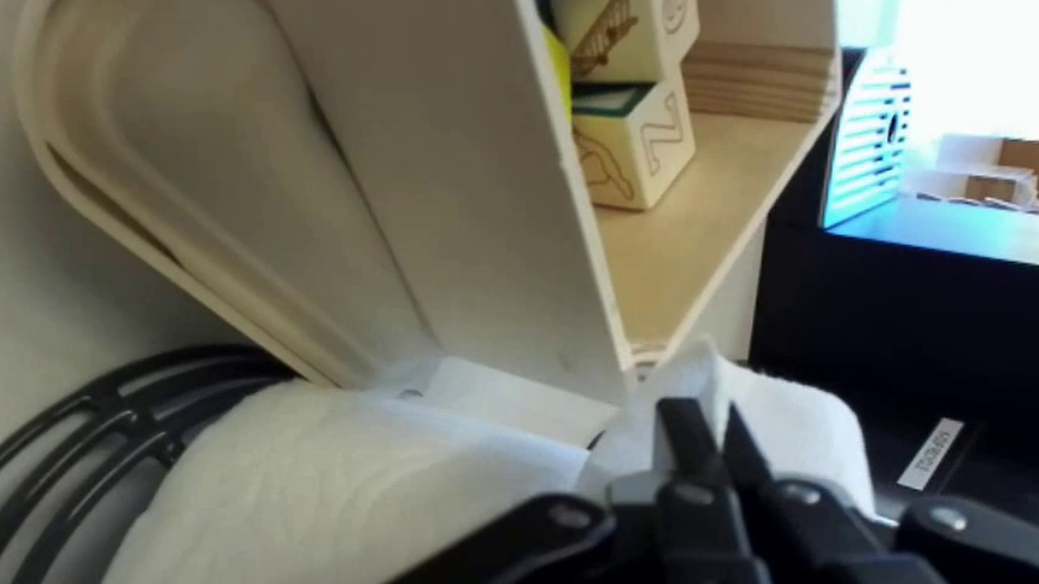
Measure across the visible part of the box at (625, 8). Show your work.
True span ≈ 3.9 cm
Opposite edges: (555, 17), (695, 0)
Span in pixels = √((695 - 555)² + (17 - 0)²) = 141 px
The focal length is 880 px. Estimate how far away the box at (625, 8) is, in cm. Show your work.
Distance from the camera = focal length × true span / span in pixels = 880 × 3.9 / 141 = 24.3 cm
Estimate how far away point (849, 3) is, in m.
0.667
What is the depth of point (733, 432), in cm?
15.1
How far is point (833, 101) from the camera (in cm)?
26.8
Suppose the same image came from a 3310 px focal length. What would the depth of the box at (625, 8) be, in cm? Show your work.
Distance from the camera = focal length × true span / span in pixels = 3310 × 3.9 / 141 = 91.6 cm
